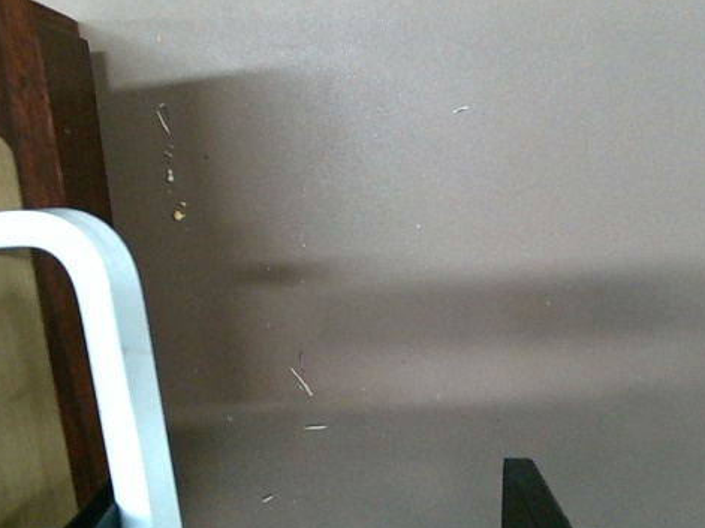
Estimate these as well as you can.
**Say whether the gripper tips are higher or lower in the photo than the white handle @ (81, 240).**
lower

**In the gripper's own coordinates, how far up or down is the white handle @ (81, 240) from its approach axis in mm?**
69 mm up

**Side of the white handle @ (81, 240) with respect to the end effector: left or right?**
left

